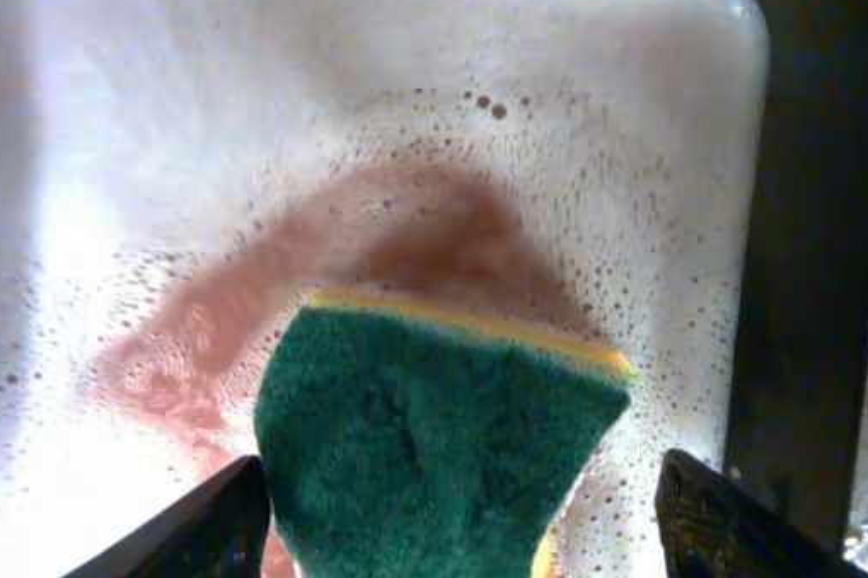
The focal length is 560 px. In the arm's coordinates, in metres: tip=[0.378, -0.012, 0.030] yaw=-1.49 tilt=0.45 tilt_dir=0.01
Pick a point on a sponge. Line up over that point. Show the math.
Sponge: pixel (437, 411)
Going straight down, the gripper lands at: (460, 473)
Error right in the image ~ -0.004 m
Error up in the image ~ 0.011 m
Image right, in the arm's axes = (cos(yaw), sin(yaw)) = (cos(-1.49), sin(-1.49)) = (0.081, -0.997)
Image up, in the arm's axes = (-sin(yaw), cos(yaw)) = (0.997, 0.081)
Move = error right * image right + error up * image up = -0.004 * (0.081, -0.997) + 0.011 * (0.997, 0.081) = (0.011, 0.005) m
New position = tip + move = (0.378, -0.012) + (0.011, 0.005) = (0.389, -0.007) m
Distance to move = sqrt(0.011**2 + 0.005**2) = 0.012 m
Lined up before moving (within 0.02 m)? 0.012 < 0.02, so yes
